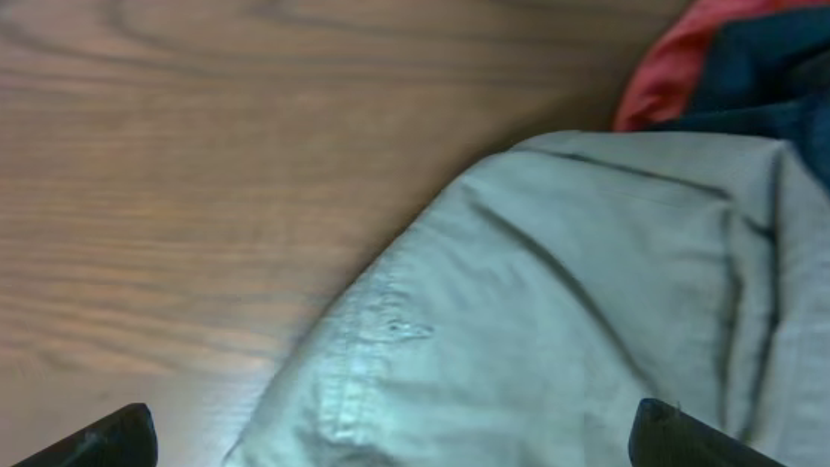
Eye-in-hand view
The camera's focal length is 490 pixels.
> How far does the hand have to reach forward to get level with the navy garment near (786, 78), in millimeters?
186 mm
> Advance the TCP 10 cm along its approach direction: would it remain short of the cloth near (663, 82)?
yes
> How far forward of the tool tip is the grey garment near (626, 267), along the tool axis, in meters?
0.152 m
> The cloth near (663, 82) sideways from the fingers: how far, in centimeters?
right 15.7 cm
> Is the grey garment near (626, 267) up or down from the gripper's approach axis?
down
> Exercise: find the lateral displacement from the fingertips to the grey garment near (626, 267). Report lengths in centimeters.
right 12.0 cm
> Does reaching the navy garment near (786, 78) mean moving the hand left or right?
right
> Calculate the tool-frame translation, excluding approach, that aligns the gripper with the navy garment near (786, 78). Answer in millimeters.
right 197 mm and up 57 mm
